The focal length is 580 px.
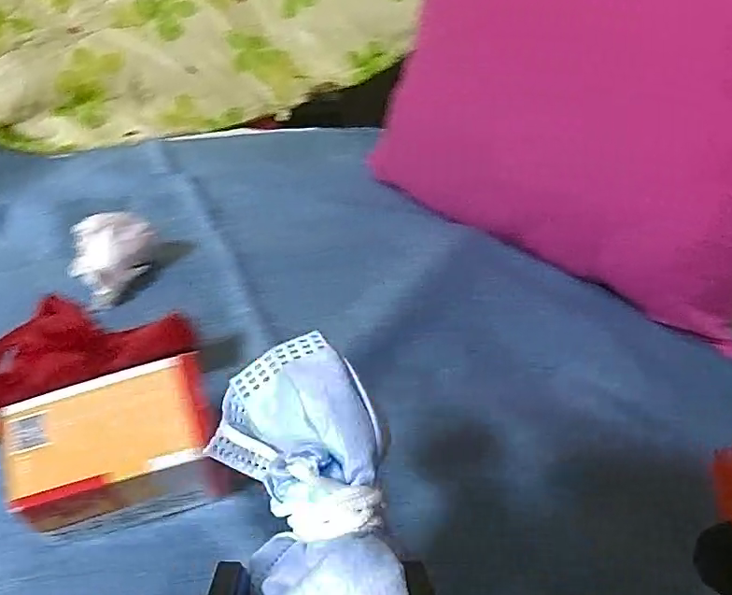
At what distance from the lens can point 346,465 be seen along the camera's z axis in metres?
0.120

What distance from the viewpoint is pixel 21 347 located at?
241mm

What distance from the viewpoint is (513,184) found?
461 millimetres

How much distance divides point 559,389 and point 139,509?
256 millimetres

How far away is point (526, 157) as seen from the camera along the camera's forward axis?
44.6 cm

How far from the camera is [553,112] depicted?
42.0 cm

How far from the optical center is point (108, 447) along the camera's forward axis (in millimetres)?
185

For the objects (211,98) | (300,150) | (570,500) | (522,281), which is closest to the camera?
(570,500)

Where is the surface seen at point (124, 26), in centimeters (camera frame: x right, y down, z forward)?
(-33.9, -42.8, 74.2)

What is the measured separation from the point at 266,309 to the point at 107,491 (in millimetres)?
182

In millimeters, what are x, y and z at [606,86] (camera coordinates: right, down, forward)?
(180, -167, 388)

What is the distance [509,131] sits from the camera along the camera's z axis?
1.473ft

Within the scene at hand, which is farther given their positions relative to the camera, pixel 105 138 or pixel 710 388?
pixel 105 138

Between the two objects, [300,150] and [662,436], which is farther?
[300,150]

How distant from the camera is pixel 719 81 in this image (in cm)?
33.9

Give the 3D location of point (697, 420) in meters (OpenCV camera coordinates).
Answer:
(0.231, 0.071, 0.342)

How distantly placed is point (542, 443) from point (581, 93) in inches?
10.64

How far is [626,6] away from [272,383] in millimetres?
406

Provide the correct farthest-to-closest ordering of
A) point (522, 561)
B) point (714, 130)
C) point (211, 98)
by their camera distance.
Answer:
1. point (211, 98)
2. point (714, 130)
3. point (522, 561)

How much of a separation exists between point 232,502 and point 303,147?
0.515 meters

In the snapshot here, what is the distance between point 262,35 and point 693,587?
860mm

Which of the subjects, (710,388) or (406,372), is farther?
(710,388)

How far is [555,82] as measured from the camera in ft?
1.353
